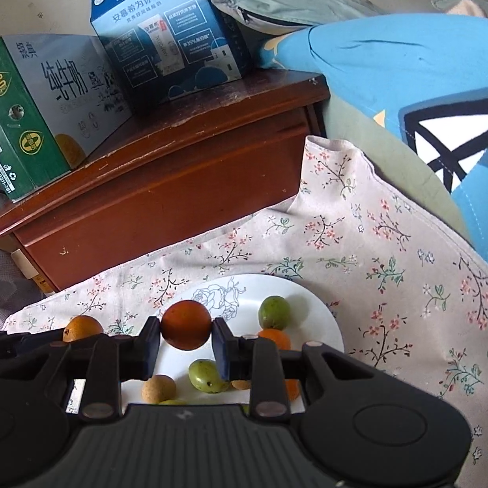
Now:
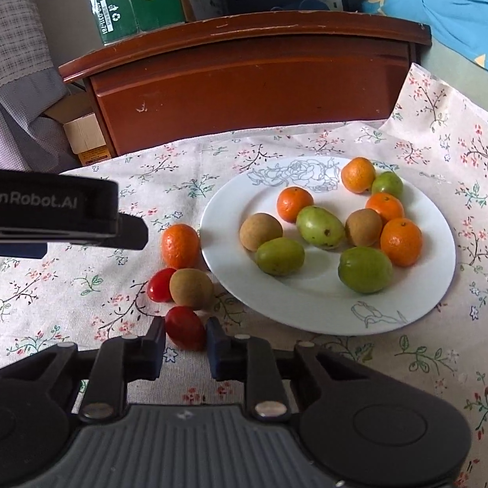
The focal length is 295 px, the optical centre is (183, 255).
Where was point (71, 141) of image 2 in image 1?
[21, 268]
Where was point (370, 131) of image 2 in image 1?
[277, 220]
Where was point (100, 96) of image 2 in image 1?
[27, 246]
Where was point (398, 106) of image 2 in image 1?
[303, 182]
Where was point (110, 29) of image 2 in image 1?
[12, 188]
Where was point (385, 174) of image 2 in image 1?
[272, 303]
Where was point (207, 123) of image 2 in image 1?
[123, 252]
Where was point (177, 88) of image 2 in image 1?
[86, 229]
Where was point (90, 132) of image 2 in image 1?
hidden
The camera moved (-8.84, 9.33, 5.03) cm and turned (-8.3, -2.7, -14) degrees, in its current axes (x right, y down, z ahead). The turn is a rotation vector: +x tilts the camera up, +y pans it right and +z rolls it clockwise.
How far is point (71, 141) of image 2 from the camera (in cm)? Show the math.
In image 1: (21, 268)
Lens distortion: too large to triangulate
Depth by eye ~ 53.9 cm
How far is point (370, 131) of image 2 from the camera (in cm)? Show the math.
In image 1: (277, 220)
Lens distortion: too large to triangulate
Depth by eye ~ 29.2 cm
